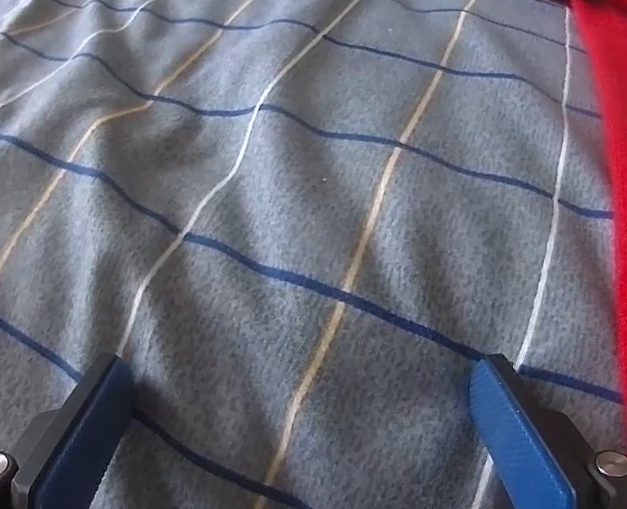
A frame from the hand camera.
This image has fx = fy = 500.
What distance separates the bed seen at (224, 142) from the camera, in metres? 0.153
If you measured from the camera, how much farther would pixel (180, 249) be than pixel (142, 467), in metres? 0.026
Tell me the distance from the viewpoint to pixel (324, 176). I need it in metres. 0.143
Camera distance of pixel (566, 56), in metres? 0.184
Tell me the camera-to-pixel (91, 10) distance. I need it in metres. 0.211
